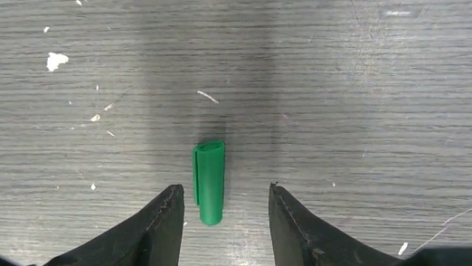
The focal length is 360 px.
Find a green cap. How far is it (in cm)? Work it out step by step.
Position in the image: (208, 153)
Opposite edges: (193, 182), (223, 182)
Apparent size = 223 - 193 = 30 px
True size ≈ 1.3 cm
Distance = focal length * true size / apparent size = 360 * 1.3 / 30 = 15.6 cm
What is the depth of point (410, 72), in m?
0.14
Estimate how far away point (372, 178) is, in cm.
16.1
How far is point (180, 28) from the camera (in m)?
0.14
